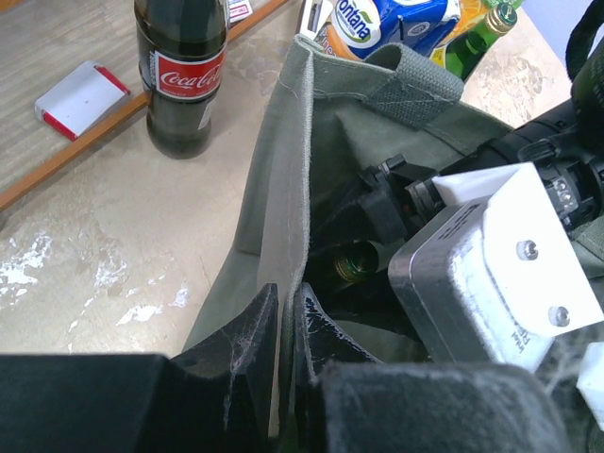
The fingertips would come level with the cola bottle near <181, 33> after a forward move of 166 mm.
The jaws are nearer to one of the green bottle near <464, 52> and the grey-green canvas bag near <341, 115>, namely the grey-green canvas bag.
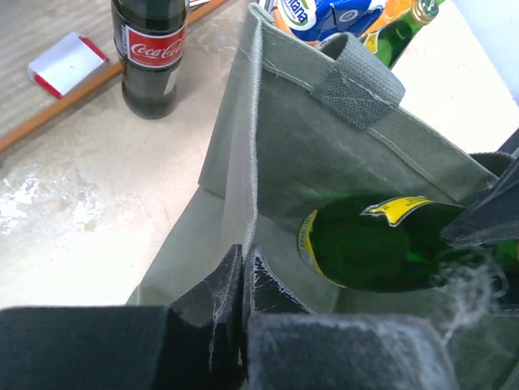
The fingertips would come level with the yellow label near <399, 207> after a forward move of 36 mm.
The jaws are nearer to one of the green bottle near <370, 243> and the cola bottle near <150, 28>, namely the green bottle.
